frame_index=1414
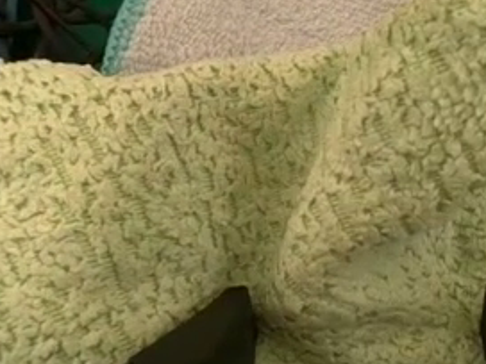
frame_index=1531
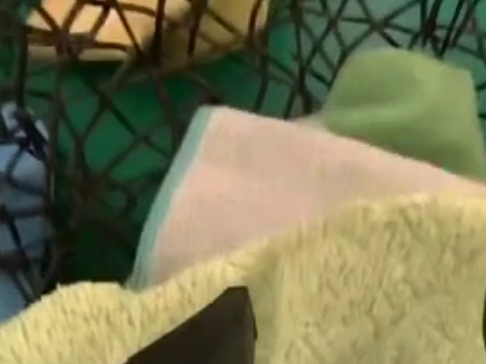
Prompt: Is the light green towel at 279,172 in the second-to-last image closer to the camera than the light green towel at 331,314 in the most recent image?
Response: Yes

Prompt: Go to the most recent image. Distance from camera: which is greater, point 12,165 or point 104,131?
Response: Point 104,131

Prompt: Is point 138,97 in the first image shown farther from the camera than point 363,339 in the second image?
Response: No

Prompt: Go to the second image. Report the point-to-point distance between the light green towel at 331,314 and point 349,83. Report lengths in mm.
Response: Roughly 148 millimeters

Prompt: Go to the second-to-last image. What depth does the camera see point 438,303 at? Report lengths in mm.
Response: Roughly 102 millimeters

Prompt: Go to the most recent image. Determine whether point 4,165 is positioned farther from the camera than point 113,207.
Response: No

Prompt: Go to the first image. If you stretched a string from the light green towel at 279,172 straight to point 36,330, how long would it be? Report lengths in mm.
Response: Roughly 49 millimeters

